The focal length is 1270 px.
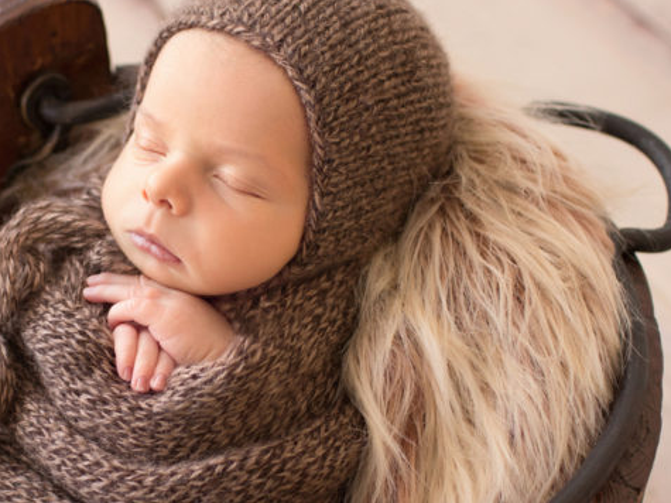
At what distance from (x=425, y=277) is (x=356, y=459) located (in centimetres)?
11

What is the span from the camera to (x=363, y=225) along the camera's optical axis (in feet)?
2.44

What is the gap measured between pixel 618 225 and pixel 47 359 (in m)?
0.37

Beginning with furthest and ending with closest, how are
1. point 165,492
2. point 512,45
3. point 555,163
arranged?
point 512,45
point 555,163
point 165,492

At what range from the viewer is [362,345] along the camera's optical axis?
0.75 meters

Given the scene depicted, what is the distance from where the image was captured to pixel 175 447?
0.69 m

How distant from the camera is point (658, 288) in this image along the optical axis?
3.78ft

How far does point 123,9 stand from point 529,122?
22.8 inches

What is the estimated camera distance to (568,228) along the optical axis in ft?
2.54

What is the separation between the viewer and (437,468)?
0.74 m

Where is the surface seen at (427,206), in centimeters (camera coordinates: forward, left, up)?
(78, -5, 3)

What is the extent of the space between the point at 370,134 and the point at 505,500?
0.22 metres

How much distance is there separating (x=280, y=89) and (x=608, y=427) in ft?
0.82

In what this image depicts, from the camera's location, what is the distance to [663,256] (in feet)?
3.85

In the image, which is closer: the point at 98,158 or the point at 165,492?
the point at 165,492

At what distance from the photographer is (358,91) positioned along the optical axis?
0.71 meters

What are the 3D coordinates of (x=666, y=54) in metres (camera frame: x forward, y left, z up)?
(1.31, -0.32, 0.19)

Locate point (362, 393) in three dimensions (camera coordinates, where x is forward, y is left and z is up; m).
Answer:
(0.74, -0.02, -0.08)

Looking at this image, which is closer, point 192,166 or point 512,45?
point 192,166

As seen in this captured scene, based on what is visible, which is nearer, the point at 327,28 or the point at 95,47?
the point at 327,28

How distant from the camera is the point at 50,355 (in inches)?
28.1

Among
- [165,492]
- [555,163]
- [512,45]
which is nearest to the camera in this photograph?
[165,492]

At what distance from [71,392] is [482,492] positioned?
237 mm
